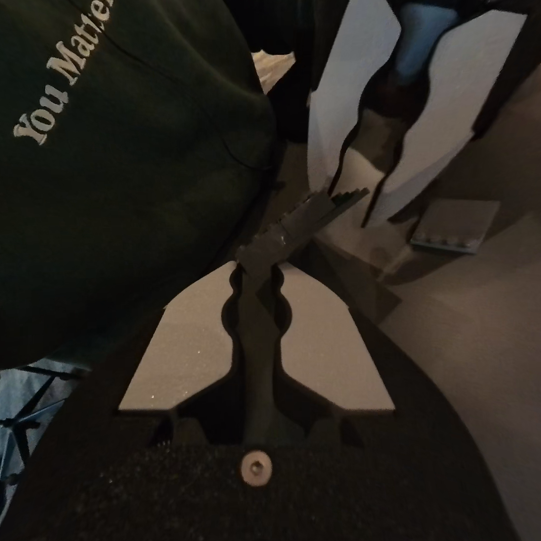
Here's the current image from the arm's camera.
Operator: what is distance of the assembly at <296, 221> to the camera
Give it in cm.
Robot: 11.7 cm, roughly.
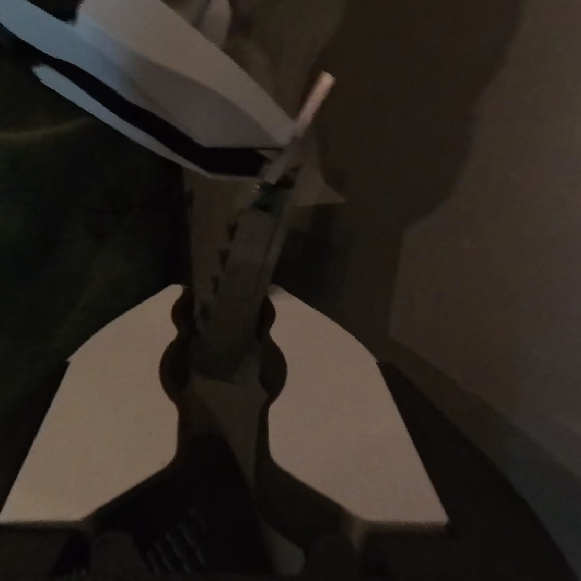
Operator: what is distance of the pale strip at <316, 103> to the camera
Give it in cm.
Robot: 11.6 cm, roughly.
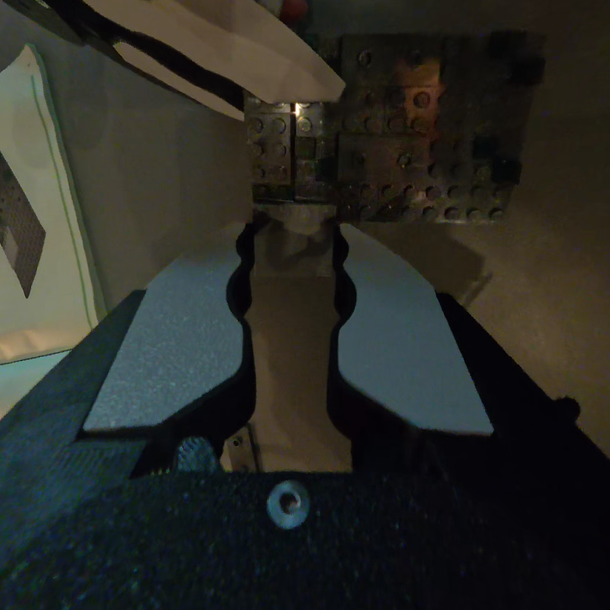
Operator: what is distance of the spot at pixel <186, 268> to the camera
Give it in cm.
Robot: 9.9 cm, roughly.
